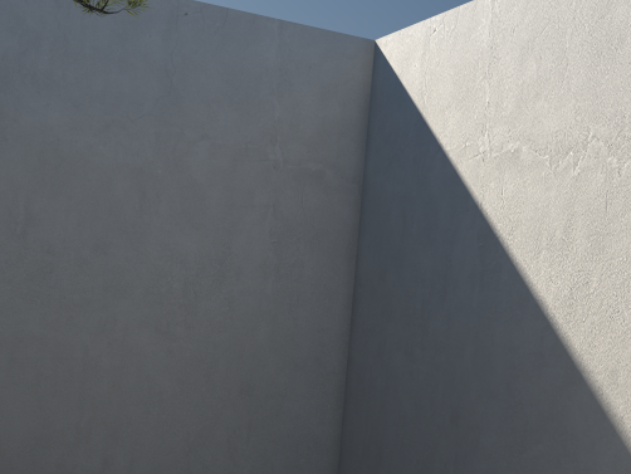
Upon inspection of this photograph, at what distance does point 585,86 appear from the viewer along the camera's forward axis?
4836 millimetres

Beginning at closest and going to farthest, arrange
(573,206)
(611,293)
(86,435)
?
(611,293) → (573,206) → (86,435)

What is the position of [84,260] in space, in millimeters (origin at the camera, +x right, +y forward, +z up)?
(-1221, 5973, -131)

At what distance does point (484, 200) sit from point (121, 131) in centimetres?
200

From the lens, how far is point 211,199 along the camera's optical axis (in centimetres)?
628

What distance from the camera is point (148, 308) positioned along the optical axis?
610cm

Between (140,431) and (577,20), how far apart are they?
312 centimetres

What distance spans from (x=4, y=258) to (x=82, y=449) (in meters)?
1.08

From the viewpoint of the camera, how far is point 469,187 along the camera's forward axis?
5.59m

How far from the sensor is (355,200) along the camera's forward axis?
6.65 m

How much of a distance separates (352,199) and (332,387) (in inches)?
44.3

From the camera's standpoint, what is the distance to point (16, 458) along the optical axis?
578 cm

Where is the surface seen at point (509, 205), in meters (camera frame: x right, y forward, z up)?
(0.92, 5.25, 0.15)

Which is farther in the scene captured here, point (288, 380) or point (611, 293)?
point (288, 380)

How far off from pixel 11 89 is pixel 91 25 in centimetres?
55

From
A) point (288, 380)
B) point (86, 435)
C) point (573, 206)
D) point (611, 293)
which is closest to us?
point (611, 293)

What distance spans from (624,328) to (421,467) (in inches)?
65.9

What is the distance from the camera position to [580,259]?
4.71 m

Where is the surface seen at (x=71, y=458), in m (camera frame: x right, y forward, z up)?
(-1.30, 5.90, -1.18)

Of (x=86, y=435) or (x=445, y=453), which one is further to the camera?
(x=86, y=435)

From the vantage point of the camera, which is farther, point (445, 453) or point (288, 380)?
point (288, 380)

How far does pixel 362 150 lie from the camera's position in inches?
263

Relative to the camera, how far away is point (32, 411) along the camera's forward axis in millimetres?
5823
